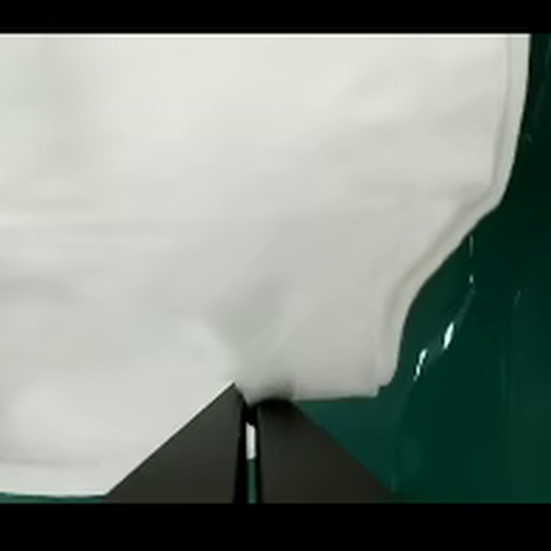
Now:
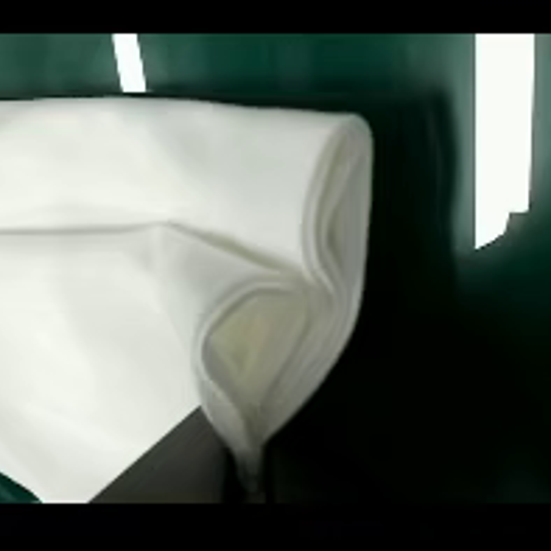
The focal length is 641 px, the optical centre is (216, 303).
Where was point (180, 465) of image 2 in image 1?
on the gripper
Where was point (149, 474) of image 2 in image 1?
on the gripper
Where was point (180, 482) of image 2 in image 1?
on the gripper
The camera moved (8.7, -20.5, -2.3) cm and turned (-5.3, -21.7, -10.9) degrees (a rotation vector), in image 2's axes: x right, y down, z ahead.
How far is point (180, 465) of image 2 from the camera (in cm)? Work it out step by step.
In image 1: it moves with the camera, so can't triangulate
Depth ~ 11.6 cm
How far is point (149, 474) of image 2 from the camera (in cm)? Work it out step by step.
In image 1: it moves with the camera, so can't triangulate
Depth ~ 11.2 cm
